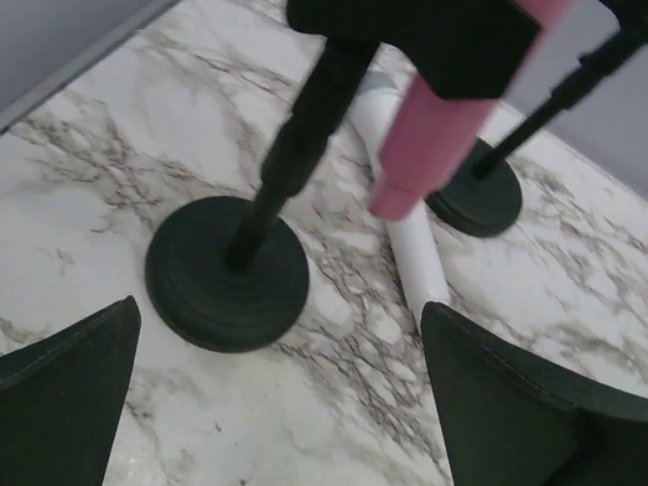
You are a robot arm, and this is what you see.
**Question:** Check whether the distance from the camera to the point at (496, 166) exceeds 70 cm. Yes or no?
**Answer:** No

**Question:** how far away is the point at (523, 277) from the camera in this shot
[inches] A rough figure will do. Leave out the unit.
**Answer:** 17

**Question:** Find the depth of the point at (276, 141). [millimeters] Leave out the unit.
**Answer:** 215

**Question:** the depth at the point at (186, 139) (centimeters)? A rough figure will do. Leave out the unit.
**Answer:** 37

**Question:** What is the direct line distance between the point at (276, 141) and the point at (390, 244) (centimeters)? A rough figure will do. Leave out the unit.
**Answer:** 20

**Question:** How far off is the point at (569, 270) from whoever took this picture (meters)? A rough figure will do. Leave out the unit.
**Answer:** 0.47

